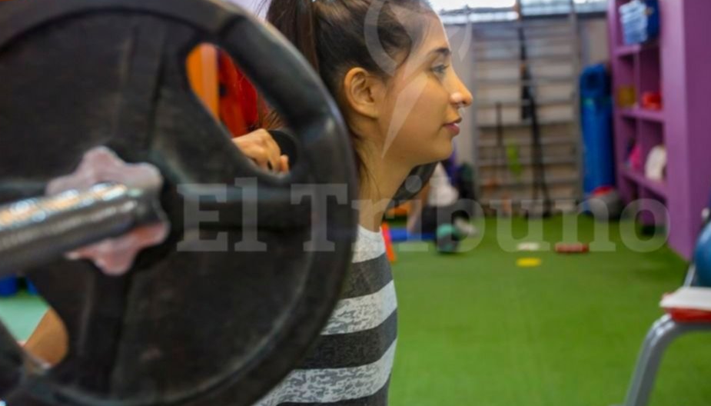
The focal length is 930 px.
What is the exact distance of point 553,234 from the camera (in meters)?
8.44

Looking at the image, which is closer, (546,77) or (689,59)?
(689,59)

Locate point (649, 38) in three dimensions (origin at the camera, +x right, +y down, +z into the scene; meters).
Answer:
(2.29, -1.28, 7.08)

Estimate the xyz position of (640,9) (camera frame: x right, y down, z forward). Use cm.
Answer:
(223, -151, 710)

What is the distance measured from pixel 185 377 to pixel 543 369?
3.84 m

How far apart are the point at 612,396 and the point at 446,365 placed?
831 millimetres

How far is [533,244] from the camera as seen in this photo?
784 centimetres

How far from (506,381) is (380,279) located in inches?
121

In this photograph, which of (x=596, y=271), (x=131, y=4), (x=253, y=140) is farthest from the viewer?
(x=596, y=271)

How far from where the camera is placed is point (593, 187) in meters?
9.92

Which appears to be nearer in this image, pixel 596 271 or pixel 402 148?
pixel 402 148

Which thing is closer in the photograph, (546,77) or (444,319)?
(444,319)

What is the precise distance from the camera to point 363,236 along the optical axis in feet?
3.52

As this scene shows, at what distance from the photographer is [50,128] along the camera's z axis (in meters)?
0.52

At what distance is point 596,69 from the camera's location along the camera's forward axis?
969 cm

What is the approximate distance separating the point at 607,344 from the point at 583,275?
1.81 m

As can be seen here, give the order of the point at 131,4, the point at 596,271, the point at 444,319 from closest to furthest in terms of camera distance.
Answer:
the point at 131,4
the point at 444,319
the point at 596,271

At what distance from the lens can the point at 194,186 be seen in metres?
0.52

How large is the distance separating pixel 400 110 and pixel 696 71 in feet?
17.7

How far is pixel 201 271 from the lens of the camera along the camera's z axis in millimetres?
517

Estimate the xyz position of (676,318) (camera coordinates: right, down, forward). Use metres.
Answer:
(1.08, 0.39, 3.08)

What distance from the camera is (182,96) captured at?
0.52 metres

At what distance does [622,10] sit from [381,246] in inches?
291
